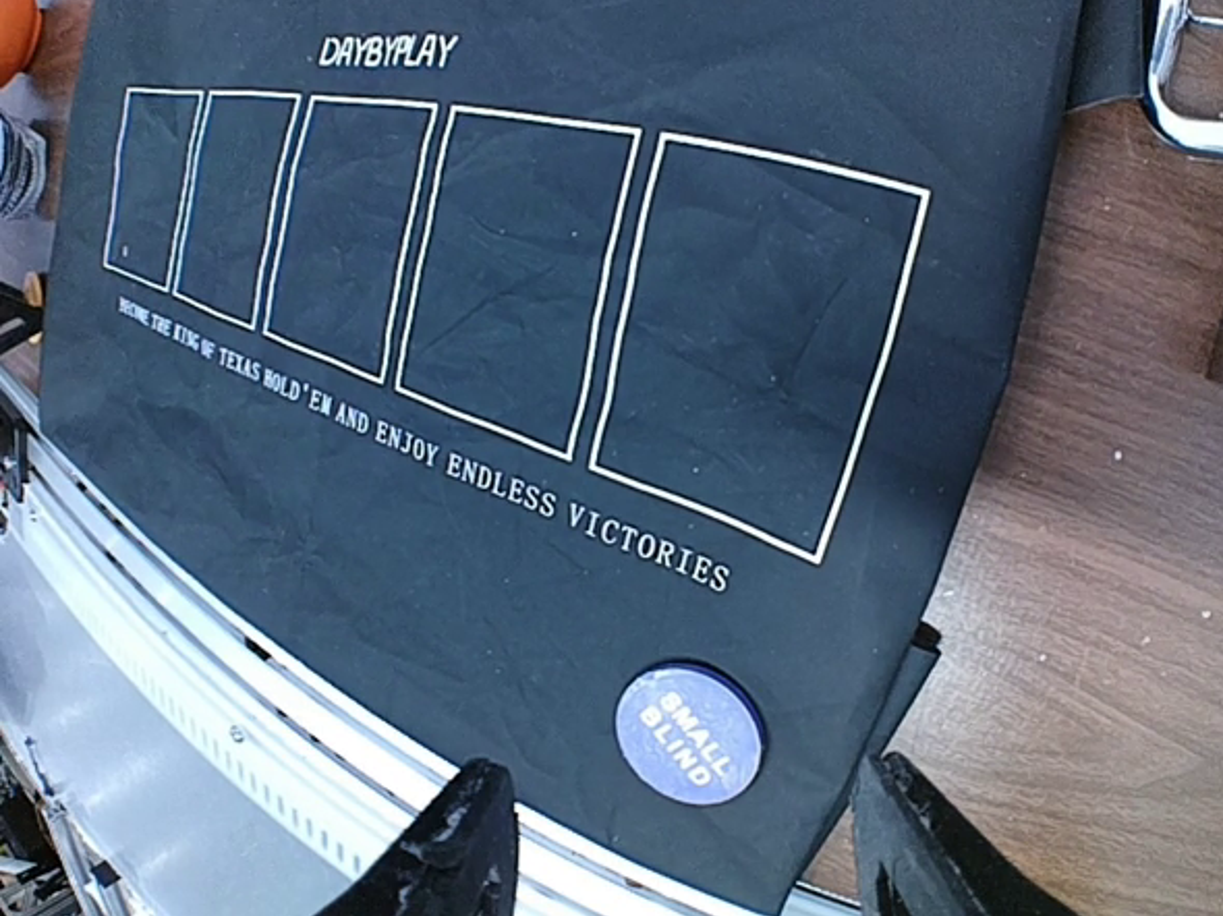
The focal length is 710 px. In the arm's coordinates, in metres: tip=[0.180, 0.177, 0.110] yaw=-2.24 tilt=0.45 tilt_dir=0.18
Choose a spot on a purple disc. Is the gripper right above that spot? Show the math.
Purple disc: pixel (689, 728)
Spot straight below the gripper: (802, 588)
Offset right in the image ≈ -0.032 m
Offset up in the image ≈ -0.048 m
Image right, in the arm's axes = (cos(yaw), sin(yaw)) = (cos(-2.24), sin(-2.24)) = (-0.620, -0.784)
Image up, in the arm's axes = (-sin(yaw), cos(yaw)) = (0.784, -0.620)
Move = offset right × image right + offset up × image up = -0.032 × (-0.620, -0.784) + (-0.048) × (0.784, -0.620) = (-0.018, 0.055) m
Target = tip + move = (0.180, 0.177) + (-0.018, 0.055) = (0.162, 0.232) m
Length of the move = √((-0.018)² + 0.055²) = 0.058 m
Lined up (within 0.02 m)? 0.058 ≥ 0.02, so no
